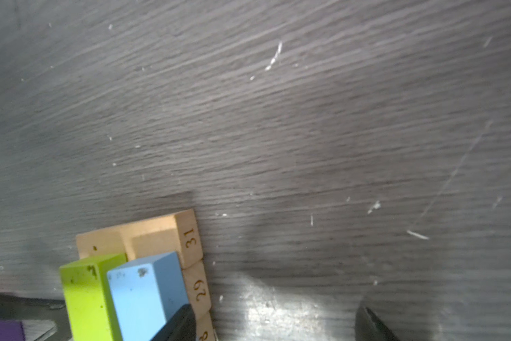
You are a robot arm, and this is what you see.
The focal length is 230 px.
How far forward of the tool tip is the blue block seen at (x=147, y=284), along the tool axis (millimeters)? roughly 9 mm
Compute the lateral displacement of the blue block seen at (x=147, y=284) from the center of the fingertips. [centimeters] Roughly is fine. left: 5 cm
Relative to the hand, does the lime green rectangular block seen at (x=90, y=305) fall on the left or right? left
